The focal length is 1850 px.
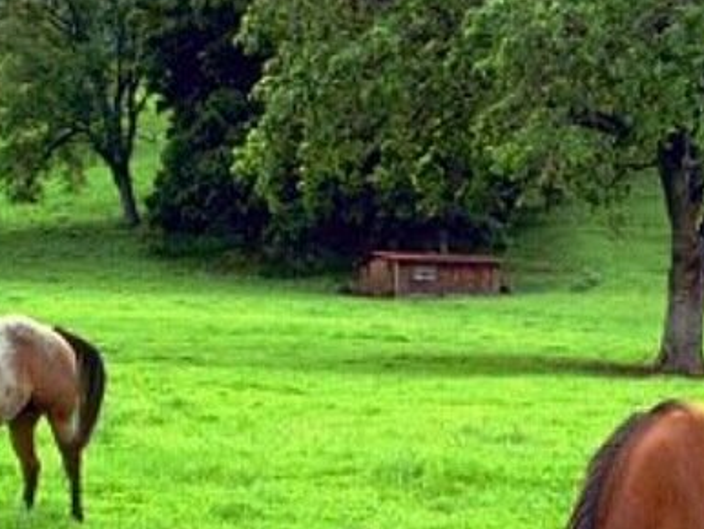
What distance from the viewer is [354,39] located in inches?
1143

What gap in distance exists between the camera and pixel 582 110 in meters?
26.2

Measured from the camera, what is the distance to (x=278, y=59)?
31168mm

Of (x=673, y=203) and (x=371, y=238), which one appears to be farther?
(x=371, y=238)

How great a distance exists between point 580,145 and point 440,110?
12.2 ft

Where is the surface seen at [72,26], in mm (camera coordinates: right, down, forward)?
(-8119, -6901, 55775)

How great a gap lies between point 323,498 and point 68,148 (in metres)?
41.8

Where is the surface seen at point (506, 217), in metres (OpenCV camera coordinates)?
(4.10, -1.24, 49.26)

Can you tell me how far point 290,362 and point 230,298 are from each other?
40.7ft

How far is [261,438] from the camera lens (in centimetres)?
1790

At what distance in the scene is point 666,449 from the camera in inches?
306

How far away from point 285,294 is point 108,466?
83.8ft

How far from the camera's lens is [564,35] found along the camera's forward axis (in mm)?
24820

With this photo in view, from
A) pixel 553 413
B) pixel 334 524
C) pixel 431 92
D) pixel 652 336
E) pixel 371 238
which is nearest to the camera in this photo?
pixel 334 524

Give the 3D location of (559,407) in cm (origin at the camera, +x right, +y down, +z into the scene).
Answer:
(231, 159, 2052)

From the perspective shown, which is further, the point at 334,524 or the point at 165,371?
the point at 165,371

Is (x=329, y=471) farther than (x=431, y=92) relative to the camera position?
No

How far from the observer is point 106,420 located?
18.7 meters

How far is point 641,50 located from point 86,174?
43046 mm

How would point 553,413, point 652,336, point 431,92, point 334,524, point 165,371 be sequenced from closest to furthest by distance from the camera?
point 334,524 < point 553,413 < point 165,371 < point 431,92 < point 652,336

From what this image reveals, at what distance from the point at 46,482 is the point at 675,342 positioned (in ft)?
47.2

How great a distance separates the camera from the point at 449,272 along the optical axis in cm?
4383

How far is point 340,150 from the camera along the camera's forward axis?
94.6 ft
